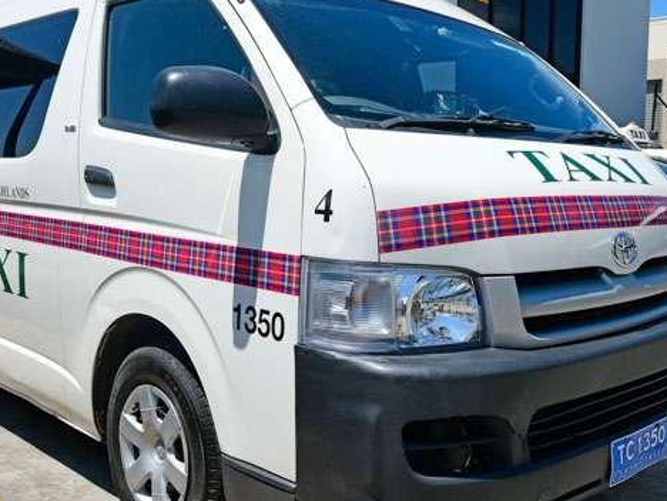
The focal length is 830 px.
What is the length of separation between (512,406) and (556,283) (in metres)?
0.50

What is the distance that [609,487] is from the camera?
9.14 ft

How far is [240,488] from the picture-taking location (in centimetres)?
272

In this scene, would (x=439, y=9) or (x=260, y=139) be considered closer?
(x=260, y=139)

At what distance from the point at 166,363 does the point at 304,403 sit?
737 millimetres

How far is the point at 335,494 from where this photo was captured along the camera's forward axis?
2447 mm

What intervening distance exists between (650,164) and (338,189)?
177cm

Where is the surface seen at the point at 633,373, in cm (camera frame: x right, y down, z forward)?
(104, 42, 282)

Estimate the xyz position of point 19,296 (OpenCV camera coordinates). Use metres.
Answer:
(-1.46, 0.21, 3.97)

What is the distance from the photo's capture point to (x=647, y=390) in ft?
9.82

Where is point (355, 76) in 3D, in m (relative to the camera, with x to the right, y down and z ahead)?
(0.08, -0.62, 2.97)

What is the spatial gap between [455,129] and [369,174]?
1.95 feet

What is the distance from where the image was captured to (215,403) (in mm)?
2811

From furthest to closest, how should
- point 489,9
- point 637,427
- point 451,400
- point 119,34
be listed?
point 489,9 > point 119,34 > point 637,427 > point 451,400

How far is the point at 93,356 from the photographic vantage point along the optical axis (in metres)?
3.43

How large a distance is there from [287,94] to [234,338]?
81 cm

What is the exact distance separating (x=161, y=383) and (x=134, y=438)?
0.35m

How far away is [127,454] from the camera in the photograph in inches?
130

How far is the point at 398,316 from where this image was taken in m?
2.42

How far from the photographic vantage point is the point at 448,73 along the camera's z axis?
3466 millimetres

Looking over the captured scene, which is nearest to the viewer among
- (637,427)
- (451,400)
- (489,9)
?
(451,400)

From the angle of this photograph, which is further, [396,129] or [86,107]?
[86,107]
